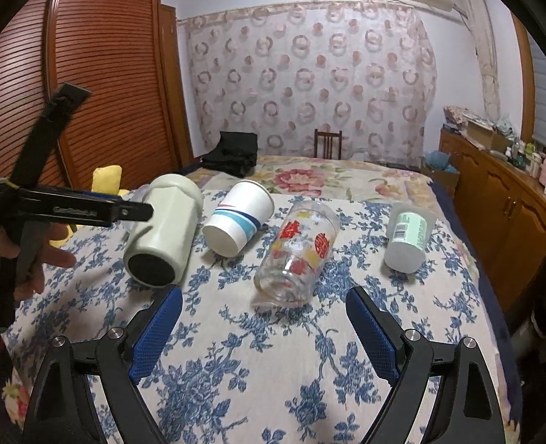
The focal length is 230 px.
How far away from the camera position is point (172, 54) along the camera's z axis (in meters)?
1.433

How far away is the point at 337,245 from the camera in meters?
0.280

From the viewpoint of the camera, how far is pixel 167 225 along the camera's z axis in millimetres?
222

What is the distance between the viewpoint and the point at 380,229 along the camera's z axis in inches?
11.88

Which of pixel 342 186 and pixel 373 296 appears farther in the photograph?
pixel 342 186

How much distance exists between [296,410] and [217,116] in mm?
2303

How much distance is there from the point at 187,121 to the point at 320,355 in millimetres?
2325

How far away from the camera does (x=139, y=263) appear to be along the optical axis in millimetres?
199

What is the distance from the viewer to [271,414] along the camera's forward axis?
0.121 metres

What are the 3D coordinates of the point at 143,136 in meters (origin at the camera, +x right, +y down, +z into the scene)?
(-0.687, -0.461, 0.996)

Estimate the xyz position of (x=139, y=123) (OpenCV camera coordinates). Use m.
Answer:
(-0.692, -0.524, 0.951)

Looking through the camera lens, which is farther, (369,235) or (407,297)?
(369,235)

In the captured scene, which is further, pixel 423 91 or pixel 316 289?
pixel 423 91

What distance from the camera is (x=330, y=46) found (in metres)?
1.425

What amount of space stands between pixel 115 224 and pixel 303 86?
1.873 meters

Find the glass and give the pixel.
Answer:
[296, 253]

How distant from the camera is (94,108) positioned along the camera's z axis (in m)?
0.655

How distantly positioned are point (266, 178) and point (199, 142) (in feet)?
4.697
